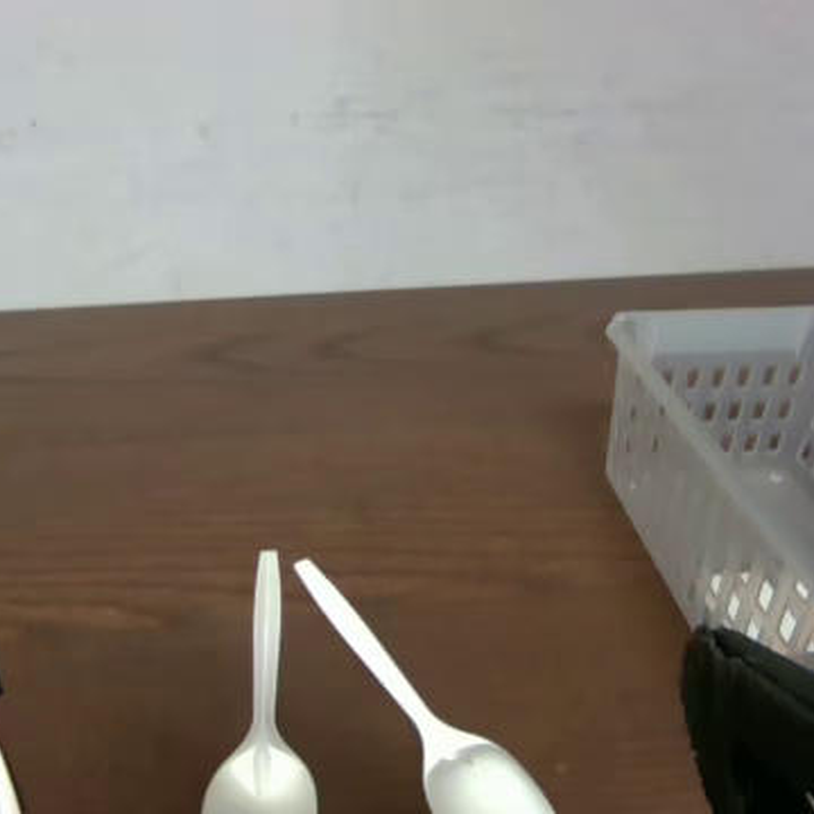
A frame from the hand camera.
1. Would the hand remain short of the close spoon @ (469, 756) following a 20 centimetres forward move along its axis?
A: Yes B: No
B
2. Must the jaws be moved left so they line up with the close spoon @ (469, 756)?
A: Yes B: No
B
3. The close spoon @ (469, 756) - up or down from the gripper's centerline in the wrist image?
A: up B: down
B
